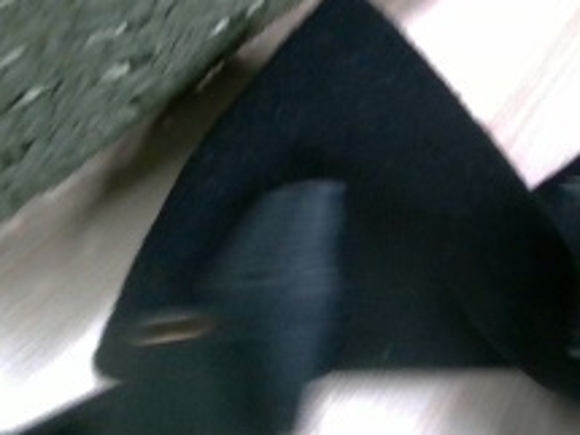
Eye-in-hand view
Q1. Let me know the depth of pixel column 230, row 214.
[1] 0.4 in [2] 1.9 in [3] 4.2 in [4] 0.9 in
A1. [3] 4.2 in

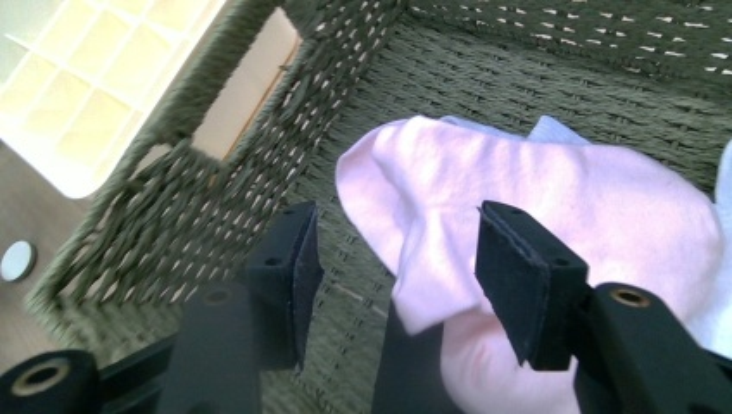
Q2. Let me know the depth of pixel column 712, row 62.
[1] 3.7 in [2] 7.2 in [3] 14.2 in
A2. [2] 7.2 in

